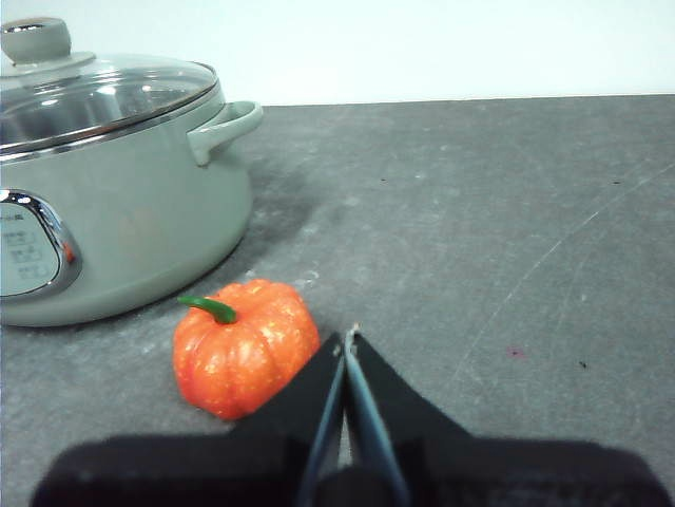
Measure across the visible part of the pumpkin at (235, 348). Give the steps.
Physical size ≈ 8.3 cm
Opposite edges: (180, 393), (300, 297)
Size in pixels = √((300 − 180)² + (393 − 297)²) = 154 px
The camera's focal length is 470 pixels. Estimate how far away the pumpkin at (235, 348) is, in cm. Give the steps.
Distance from the camera = focal length × physical size ÷ size in pixels = 470 × 8.3 ÷ 154 = 25.3 cm
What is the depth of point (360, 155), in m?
0.59
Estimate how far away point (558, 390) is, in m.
0.26
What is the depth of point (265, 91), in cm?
82.1
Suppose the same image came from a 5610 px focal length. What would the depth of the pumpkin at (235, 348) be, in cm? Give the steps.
Distance from the camera = focal length × physical size ÷ size in pixels = 5610 × 8.3 ÷ 154 = 302.4 cm
